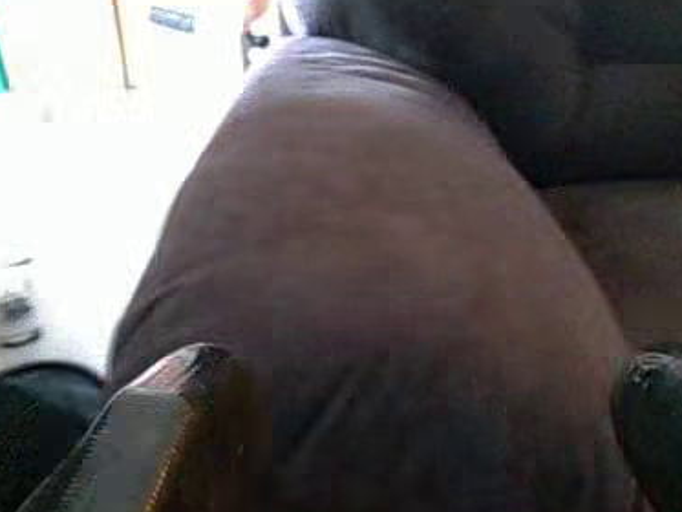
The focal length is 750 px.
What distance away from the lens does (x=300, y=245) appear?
32.8 centimetres

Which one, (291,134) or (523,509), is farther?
(291,134)

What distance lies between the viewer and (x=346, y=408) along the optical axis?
278mm

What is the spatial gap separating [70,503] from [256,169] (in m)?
0.348

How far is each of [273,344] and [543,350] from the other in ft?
0.376

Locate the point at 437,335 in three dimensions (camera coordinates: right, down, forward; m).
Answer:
(0.039, 0.032, 0.294)

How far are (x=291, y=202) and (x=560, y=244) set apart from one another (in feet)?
0.568

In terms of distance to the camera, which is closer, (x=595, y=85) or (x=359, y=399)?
(x=359, y=399)

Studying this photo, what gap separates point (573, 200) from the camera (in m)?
0.734

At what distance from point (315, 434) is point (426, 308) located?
6.9 cm

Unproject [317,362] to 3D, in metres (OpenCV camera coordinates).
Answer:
(-0.009, 0.041, 0.282)

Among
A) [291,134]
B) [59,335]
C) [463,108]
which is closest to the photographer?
[291,134]

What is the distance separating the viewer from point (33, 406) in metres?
0.845

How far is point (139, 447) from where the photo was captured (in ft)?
0.227

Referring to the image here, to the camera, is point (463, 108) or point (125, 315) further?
point (463, 108)

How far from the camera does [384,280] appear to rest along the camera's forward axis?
0.311m

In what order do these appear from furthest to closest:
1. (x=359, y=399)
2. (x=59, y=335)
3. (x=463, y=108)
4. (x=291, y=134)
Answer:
(x=59, y=335)
(x=463, y=108)
(x=291, y=134)
(x=359, y=399)

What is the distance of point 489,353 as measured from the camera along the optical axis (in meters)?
0.296

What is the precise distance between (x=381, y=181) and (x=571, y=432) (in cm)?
16.4

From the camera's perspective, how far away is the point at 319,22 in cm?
77.5

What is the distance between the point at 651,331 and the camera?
49.2 centimetres

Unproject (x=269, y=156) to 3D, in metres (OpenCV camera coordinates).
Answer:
(-0.039, -0.055, 0.420)

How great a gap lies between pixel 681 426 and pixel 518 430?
214 millimetres
